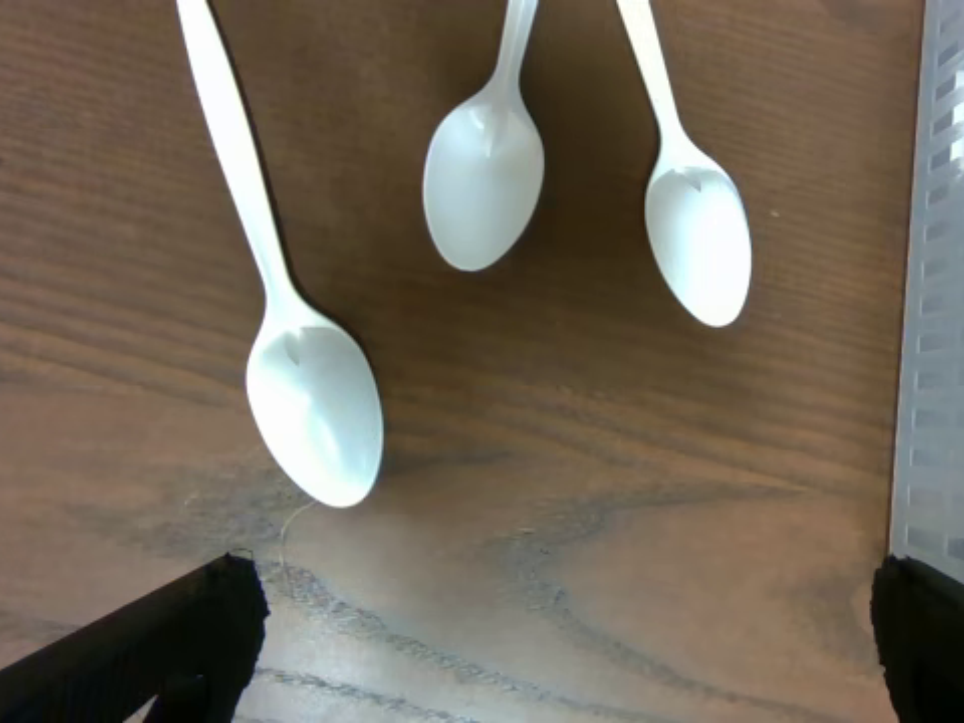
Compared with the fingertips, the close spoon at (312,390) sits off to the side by three inches left.
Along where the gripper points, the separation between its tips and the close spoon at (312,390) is four inches.
